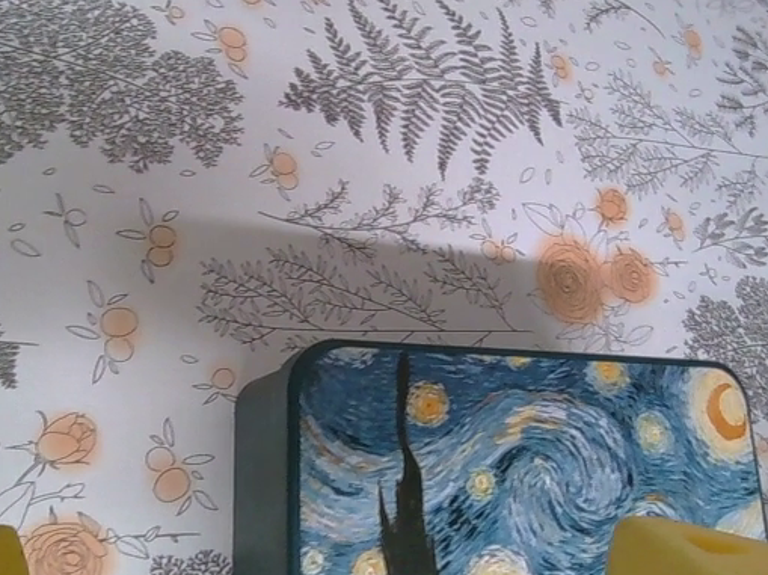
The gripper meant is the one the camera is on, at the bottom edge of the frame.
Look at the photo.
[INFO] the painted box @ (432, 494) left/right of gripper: right
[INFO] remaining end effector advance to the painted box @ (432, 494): 5.5 centimetres
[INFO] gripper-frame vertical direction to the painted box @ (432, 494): down
